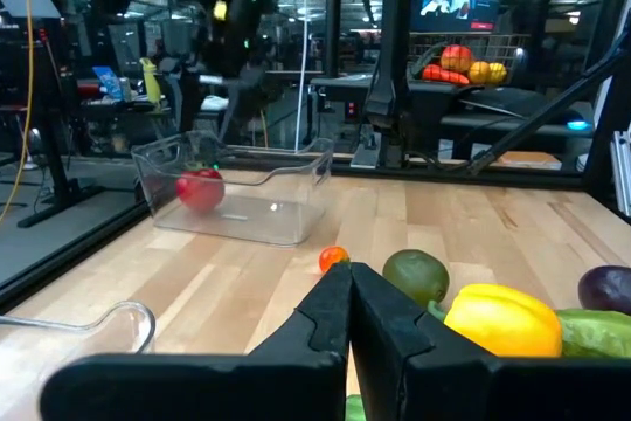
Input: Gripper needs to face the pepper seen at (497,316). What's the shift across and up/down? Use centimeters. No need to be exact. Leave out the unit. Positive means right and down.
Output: 11, 10
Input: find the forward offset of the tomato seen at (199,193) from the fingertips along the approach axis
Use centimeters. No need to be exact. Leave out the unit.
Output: 38
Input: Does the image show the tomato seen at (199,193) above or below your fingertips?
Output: above
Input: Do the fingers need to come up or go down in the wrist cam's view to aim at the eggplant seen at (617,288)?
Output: down
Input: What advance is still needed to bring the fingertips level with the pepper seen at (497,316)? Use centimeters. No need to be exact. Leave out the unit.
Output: 12
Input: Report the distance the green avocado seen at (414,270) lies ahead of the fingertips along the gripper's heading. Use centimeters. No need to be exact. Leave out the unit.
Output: 23
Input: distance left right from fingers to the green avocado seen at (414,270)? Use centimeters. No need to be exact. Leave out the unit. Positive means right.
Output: 8
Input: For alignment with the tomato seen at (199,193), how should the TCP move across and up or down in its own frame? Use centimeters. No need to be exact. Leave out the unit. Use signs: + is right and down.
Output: -16, 9
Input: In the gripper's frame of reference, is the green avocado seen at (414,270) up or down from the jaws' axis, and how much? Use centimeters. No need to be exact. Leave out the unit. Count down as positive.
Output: 12
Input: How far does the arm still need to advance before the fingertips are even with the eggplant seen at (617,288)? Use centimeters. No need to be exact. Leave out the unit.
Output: 19
